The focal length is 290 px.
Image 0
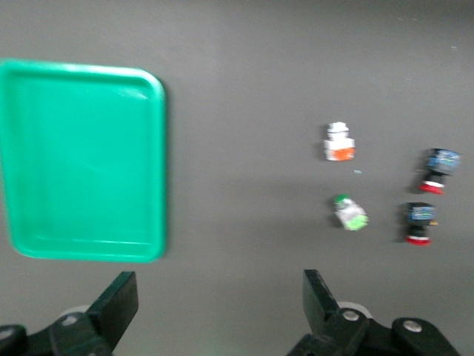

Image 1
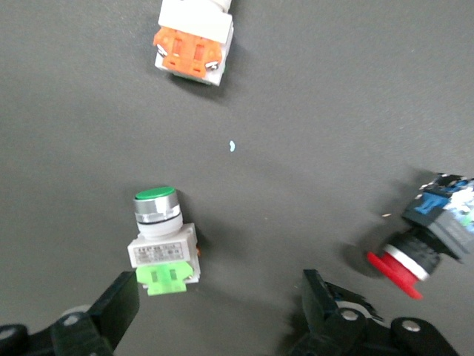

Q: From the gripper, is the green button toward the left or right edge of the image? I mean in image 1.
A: left
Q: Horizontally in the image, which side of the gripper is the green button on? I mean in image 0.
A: right
